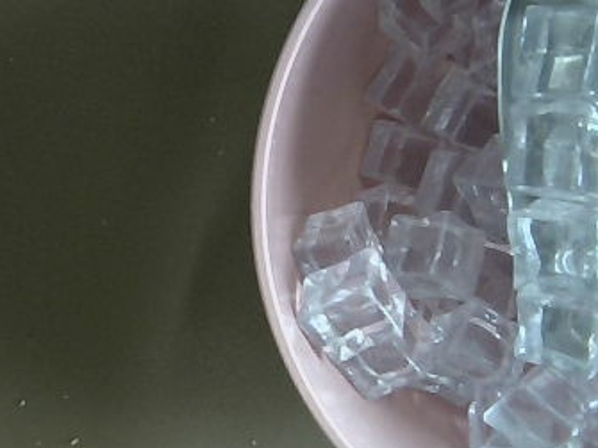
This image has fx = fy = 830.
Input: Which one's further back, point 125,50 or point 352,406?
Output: point 125,50
